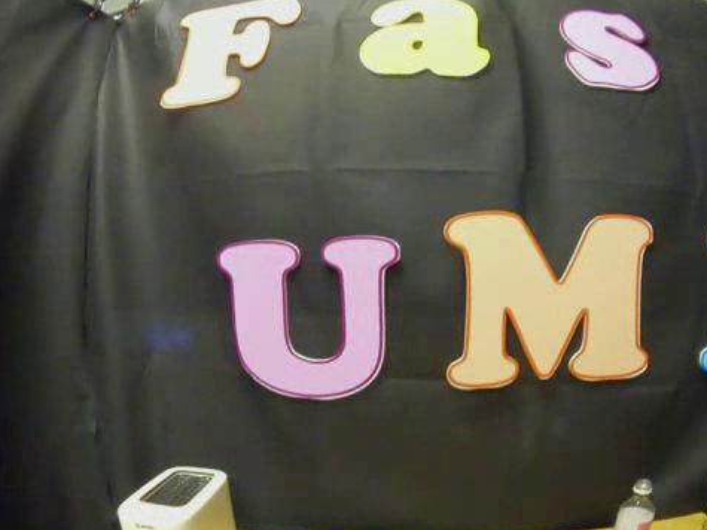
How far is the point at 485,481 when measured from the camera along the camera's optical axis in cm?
68.1

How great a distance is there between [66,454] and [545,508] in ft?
3.019

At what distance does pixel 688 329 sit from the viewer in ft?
2.244

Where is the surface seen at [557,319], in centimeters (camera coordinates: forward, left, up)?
(69.0, -31.8, -8.6)

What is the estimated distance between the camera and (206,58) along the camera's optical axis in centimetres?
88.5

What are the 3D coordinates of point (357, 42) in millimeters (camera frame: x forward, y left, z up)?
(815, -7, 484)

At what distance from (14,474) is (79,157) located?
0.739m

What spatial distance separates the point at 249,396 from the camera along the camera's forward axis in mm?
774

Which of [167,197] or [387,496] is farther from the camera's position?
[167,197]

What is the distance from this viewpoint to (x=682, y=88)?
75.3 cm

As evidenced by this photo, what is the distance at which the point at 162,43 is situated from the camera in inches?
36.41

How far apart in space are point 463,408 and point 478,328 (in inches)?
5.79

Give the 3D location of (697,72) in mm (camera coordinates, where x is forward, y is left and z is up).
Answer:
(765, -734, 533)

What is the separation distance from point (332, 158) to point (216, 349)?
41.7cm

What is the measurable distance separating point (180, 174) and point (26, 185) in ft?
1.028

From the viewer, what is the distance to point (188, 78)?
0.884 metres

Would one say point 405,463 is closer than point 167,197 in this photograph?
Yes

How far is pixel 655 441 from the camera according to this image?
661mm

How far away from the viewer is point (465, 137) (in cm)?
75.4

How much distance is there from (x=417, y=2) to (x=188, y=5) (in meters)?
0.535
